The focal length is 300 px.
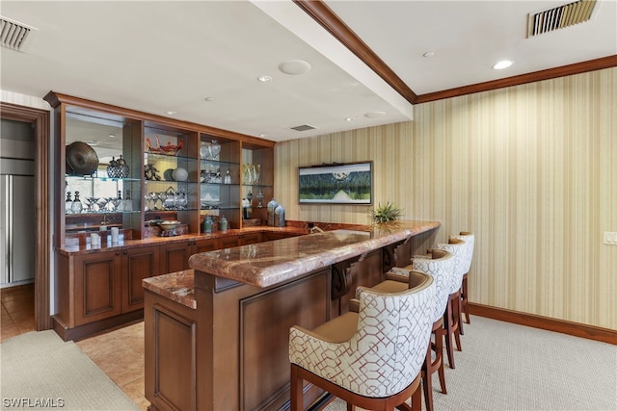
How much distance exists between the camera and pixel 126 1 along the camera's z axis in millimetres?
1608

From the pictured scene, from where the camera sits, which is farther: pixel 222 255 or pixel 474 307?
pixel 474 307

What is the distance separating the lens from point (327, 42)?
2.19 meters

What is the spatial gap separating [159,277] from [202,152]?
324 centimetres

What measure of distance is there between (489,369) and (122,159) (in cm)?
450

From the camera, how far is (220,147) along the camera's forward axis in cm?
509

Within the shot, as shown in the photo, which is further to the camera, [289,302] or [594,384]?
[594,384]

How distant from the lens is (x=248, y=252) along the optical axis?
1.54m

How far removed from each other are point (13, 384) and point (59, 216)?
5.13ft

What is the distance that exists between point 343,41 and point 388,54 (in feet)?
1.97

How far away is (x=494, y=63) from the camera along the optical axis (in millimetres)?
2918

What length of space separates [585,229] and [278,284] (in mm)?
3177

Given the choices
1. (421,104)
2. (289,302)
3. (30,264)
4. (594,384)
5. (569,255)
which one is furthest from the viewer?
(30,264)

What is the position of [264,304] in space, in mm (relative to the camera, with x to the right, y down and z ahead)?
(-244, 551, 1650)

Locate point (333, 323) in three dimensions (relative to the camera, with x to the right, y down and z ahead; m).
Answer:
(0.14, 0.65, 1.64)

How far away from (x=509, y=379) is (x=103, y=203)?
446cm

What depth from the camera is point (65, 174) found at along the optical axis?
308cm

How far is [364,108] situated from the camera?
3.45 meters

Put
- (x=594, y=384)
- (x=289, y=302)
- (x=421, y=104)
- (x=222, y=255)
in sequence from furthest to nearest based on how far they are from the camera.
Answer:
1. (x=421, y=104)
2. (x=594, y=384)
3. (x=289, y=302)
4. (x=222, y=255)

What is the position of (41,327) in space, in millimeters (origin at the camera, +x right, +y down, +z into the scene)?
(-2832, 1301, 3158)

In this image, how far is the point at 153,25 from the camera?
183 cm

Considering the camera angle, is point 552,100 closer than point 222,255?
No

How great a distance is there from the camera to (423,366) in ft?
5.86
